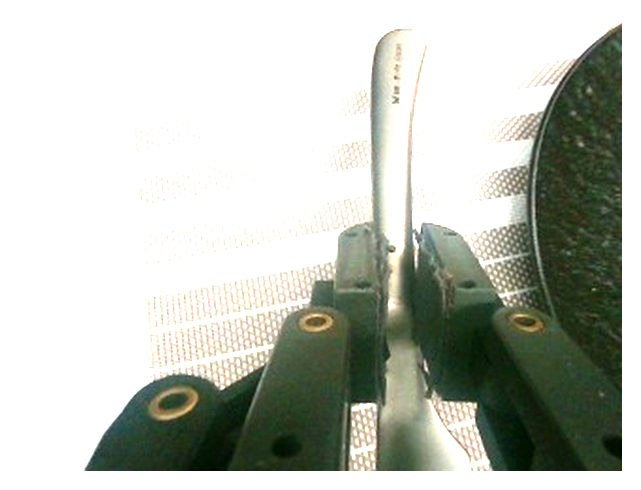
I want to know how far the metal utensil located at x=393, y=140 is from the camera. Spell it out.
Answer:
Four inches
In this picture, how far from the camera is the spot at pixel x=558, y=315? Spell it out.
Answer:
Five inches
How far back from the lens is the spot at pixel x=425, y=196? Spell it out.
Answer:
Six inches
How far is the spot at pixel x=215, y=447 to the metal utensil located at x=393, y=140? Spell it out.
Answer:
Three inches
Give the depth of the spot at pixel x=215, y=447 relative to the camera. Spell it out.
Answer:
Two inches
